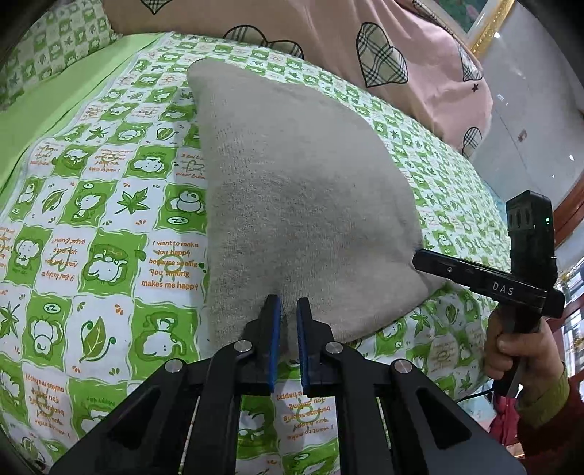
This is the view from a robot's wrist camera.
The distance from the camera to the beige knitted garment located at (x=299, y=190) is 12.3 cm.
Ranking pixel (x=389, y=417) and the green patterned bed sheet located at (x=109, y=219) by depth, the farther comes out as the green patterned bed sheet located at (x=109, y=219).
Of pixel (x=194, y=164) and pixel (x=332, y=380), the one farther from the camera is pixel (x=194, y=164).
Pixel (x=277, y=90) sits 20.5 cm from the camera.
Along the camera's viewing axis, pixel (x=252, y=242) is 10.6 cm out.
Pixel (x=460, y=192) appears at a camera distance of 41.1 cm.
